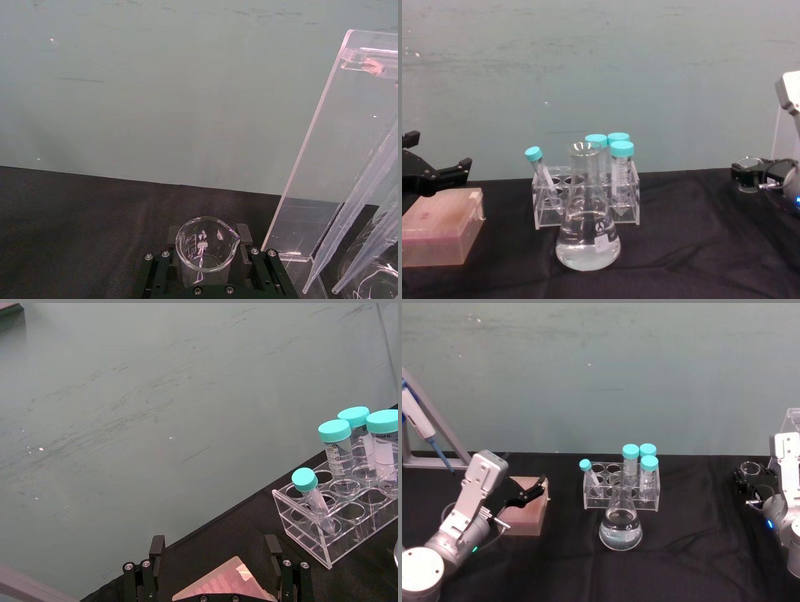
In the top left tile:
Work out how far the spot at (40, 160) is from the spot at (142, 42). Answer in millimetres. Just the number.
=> 517
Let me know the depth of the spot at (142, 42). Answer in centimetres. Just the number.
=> 53.9
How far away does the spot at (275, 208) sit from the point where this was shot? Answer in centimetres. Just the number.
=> 26.9
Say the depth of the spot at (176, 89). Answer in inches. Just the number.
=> 23.5
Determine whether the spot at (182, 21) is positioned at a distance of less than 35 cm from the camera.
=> nope
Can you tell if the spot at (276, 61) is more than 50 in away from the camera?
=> nope
